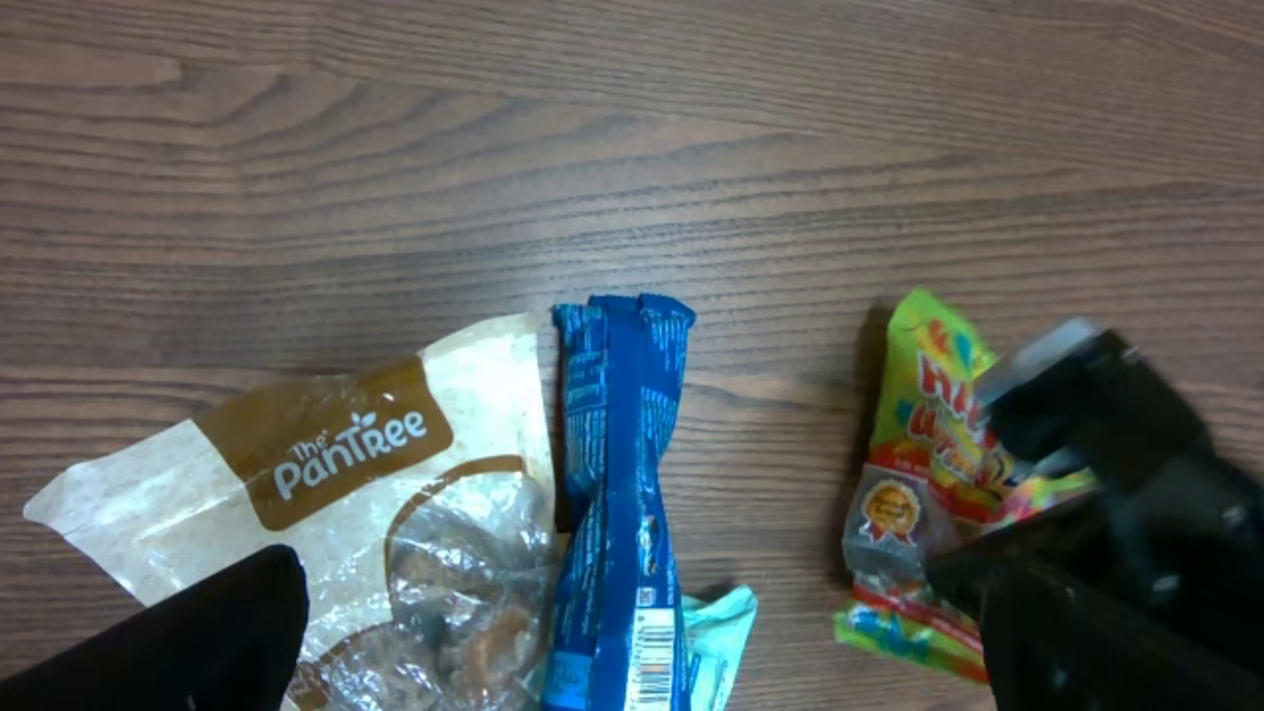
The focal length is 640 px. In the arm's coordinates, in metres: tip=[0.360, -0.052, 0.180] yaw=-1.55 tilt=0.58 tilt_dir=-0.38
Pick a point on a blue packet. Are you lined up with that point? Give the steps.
Blue packet: at (617, 654)
Going straight down, the gripper lands at: (530, 475)
Error right in the picture: about 0.026 m
Error up in the picture: about -0.056 m
Picture right, in the arm's axes = (cos(yaw), sin(yaw)) = (cos(-1.55), sin(-1.55)) = (0.021, -1.000)
Picture up, in the arm's axes = (-sin(yaw), cos(yaw)) = (1.000, 0.021)
Move = error right * picture right + error up * picture up = 0.026 * (0.021, -1.000) + (-0.056) * (1.000, 0.021) = (-0.055, -0.027) m
Target = tip + move = (0.360, -0.052) + (-0.055, -0.027) = (0.305, -0.079) m
Length of the move = sqrt((-0.055)^2 + (-0.027)^2) = 0.061 m
Lined up (within 0.02 m)? 0.061 >= 0.02, so no
